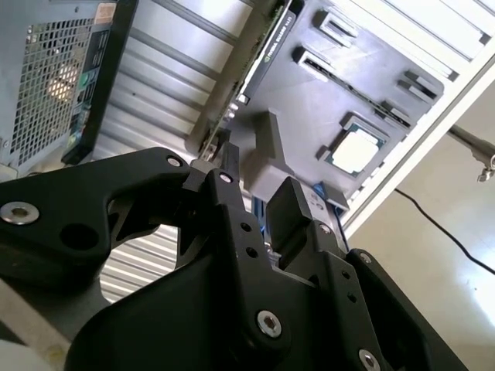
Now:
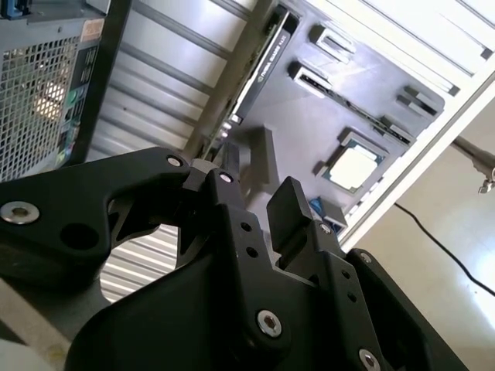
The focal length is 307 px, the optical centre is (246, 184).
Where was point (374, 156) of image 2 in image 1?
[376, 140]
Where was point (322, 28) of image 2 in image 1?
[326, 13]
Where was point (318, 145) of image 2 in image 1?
[321, 130]
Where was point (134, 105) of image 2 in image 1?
[142, 90]
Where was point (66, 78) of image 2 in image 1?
[76, 60]
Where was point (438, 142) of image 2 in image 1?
[438, 127]
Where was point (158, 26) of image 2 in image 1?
[167, 12]
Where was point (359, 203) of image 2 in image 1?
[360, 188]
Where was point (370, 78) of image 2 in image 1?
[371, 63]
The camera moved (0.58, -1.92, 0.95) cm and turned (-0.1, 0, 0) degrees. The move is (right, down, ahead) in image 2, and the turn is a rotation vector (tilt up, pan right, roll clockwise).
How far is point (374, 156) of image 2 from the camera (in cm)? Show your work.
Match in image 1: (376, 140)
Lens distortion: small
With the camera's turn undone = (376, 140) rotated by (0.1, 0, 0) degrees = (376, 139)
Shift in y = 139 - 156 = -17 px
Pixels from centre = 139 - 184 = -45 px
Depth = (focal length · move down - pixels from centre · move ahead) / shift = (307 · (-1.92) - (-45) · 0.95) / (-17) = (-589.44 - (-42.75)) / (-17) = -546.69 / (-17) = 32.2 cm
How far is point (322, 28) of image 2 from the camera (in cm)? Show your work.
Match in image 1: (326, 13)
Lens distortion: small
With the camera's turn undone = (326, 13) rotated by (0.1, 0, 0) degrees = (326, 12)
Shift in y = 12 - 28 = -16 px
Pixels from centre = 12 - 184 = -172 px
Depth = (focal length · move down - pixels from centre · move ahead) / shift = (307 · (-1.92) - (-172) · 0.95) / (-16) = (-589.44 - (-163.4)) / (-16) = -426.04 / (-16) = 26.6 cm
